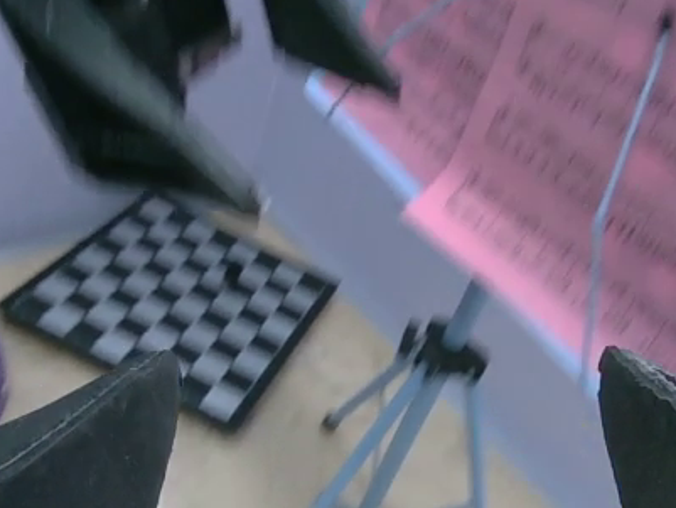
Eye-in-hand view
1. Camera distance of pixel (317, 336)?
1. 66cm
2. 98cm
2. 98cm
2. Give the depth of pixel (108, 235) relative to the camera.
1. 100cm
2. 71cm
1. 100cm
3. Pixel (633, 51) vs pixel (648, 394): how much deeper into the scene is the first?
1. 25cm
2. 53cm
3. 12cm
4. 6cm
1. 25cm
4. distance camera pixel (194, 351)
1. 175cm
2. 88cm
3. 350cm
2. 88cm
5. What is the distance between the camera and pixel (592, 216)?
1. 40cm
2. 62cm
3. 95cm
1. 40cm
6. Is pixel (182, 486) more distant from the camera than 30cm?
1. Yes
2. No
1. Yes
